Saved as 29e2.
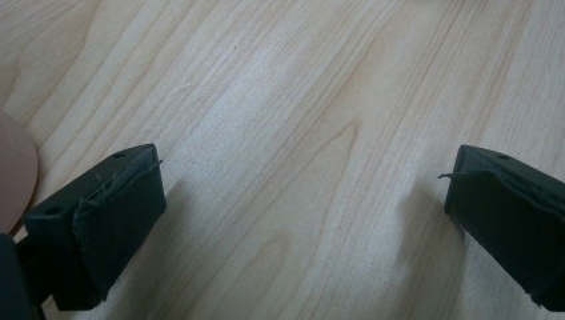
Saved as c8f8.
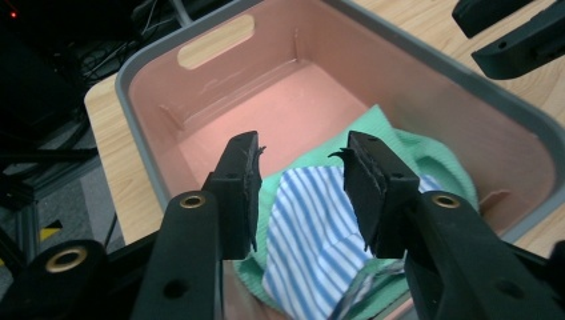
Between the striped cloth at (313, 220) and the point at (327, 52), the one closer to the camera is the striped cloth at (313, 220).
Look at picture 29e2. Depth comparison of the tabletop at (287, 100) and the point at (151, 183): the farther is the tabletop at (287, 100).
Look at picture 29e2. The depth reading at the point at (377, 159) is 4.1 inches.
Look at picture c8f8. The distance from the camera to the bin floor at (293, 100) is 11.9 inches.
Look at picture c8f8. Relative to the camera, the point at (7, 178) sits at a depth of 42.2 inches.
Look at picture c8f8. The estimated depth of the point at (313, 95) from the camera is 11.9 inches.
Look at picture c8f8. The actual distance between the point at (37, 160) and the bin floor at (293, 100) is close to 47.2 inches.
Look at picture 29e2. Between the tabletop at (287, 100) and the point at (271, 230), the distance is 1.9 inches.
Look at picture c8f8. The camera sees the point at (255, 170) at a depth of 3.9 inches.
